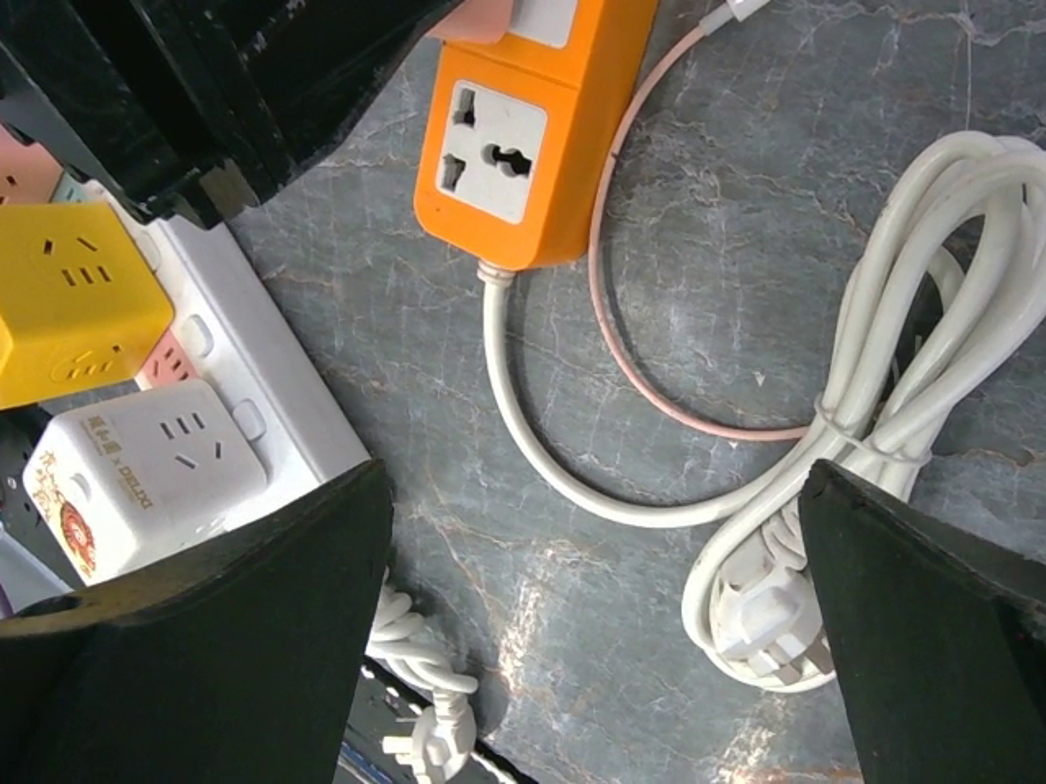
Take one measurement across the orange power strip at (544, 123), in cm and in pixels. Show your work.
Actual size: about 5.5 cm
Opposite edges: (434, 91), (609, 143)
Apparent size = sqrt((609 - 434)^2 + (143 - 91)^2) = 183 px
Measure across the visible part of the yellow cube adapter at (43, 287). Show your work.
Actual size: about 7.4 cm
Opposite edges: (24, 206), (69, 392)
Apparent size = sqrt((69 - 24)^2 + (392 - 206)^2) = 191 px
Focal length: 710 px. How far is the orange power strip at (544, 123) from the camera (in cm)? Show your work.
Depth = focal length * actual size / apparent size = 710 * 5.5 / 183 = 21.3 cm
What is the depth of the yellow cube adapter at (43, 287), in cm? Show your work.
Depth = focal length * actual size / apparent size = 710 * 7.4 / 191 = 27.5 cm
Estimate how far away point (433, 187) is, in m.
0.219
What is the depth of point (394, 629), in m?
0.298
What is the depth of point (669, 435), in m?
0.240
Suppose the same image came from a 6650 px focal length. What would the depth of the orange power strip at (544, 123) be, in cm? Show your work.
Depth = focal length * actual size / apparent size = 6650 * 5.5 / 183 = 199.9 cm
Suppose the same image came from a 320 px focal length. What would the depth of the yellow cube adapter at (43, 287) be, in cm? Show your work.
Depth = focal length * actual size / apparent size = 320 * 7.4 / 191 = 12.4 cm
